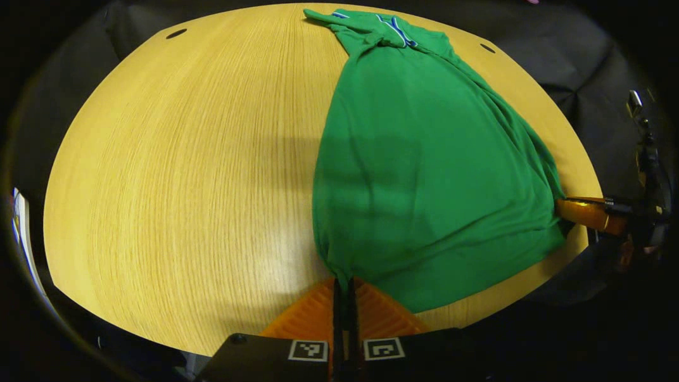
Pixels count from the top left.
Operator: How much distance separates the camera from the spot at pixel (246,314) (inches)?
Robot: 4.8in.
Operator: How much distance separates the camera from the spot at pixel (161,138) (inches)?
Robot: 6.1in.
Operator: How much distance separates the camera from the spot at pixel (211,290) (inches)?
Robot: 4.8in.
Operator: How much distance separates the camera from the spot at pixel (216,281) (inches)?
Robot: 5.0in.
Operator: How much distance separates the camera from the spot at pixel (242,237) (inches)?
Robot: 5.7in.
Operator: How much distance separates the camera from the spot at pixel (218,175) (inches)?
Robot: 6.2in.
